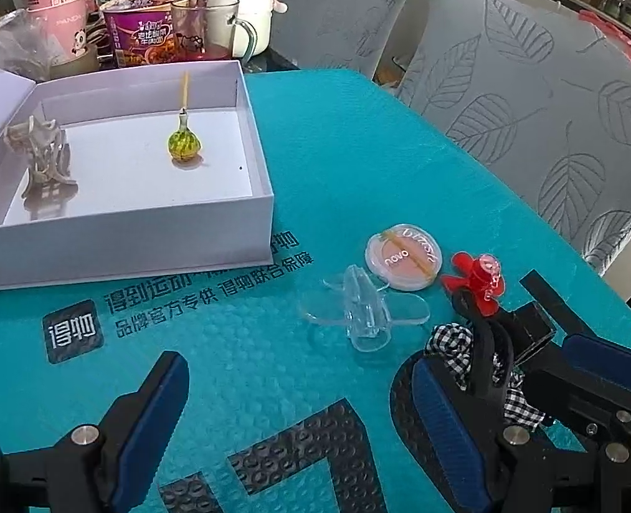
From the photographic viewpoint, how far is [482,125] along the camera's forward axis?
0.47 meters

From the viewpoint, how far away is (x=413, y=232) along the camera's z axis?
27.6 centimetres

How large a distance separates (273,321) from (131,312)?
0.09 meters

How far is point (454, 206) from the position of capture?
32.3 cm

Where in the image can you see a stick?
[183,142]

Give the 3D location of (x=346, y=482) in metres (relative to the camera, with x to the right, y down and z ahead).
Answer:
(0.016, 0.113, 0.167)

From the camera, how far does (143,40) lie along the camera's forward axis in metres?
0.41

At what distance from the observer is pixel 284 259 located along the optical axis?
0.26 meters

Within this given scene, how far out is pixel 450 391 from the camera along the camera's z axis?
9.4cm

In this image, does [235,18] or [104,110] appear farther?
[235,18]

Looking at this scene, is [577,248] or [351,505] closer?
[351,505]

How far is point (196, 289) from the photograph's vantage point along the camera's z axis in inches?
9.11

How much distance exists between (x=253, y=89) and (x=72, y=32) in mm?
259

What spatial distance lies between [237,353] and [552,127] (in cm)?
46.5

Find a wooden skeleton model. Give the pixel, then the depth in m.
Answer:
(47, 159), 0.243 m

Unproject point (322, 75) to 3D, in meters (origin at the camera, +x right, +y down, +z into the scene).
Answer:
(0.012, -0.232, 0.453)

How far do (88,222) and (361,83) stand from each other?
37.7 centimetres

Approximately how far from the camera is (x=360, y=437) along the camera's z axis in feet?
0.60

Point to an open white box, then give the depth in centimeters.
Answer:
(111, 240), 20.2 centimeters

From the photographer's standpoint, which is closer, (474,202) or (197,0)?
(474,202)
